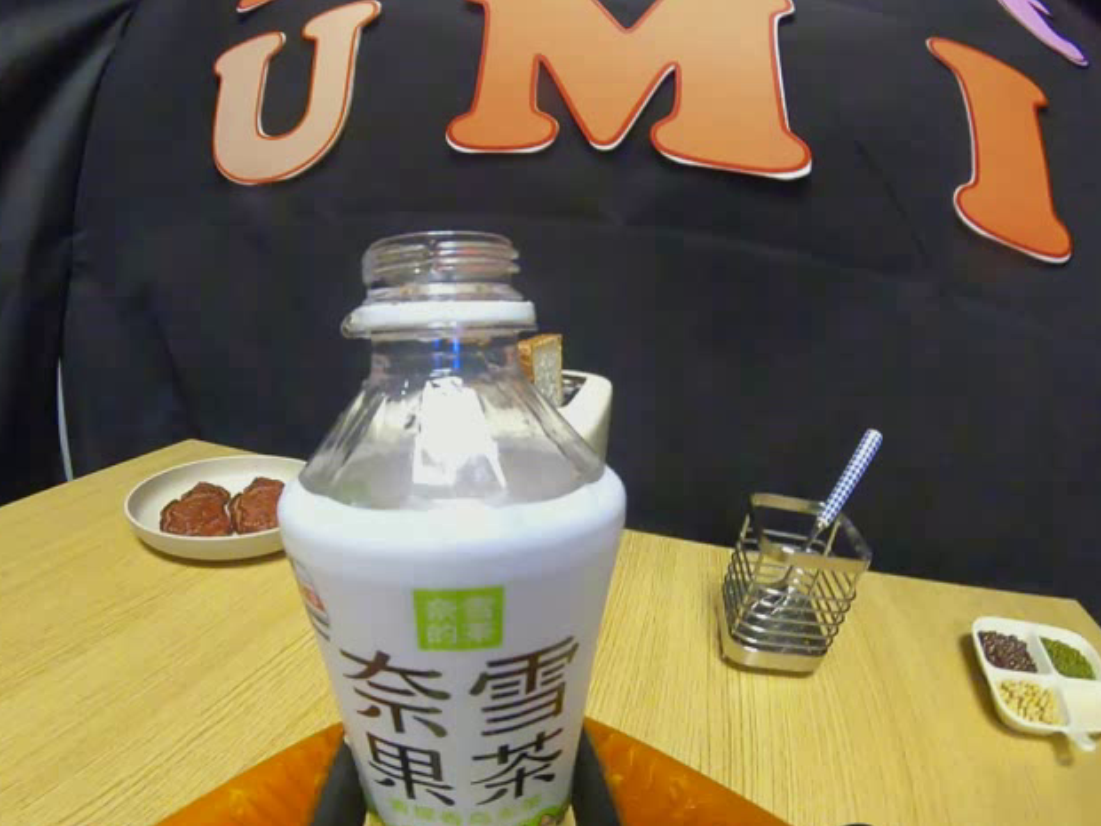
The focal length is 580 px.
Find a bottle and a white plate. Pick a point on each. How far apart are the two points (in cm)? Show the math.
Bottle: at (451, 500), depth ≈ 7.9 cm
White plate: at (238, 469), depth ≈ 55.7 cm
Gap in the image plane ≈ 23.3 cm
Depth gap = 55.7 − 7.9 = 47.8 cm
Distance = √(gap in the image plane² + depth gap²) = √(23.3² + 47.8²) = 53.2 cm
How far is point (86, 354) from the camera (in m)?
0.806
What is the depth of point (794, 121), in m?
0.319
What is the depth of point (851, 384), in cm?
39.0
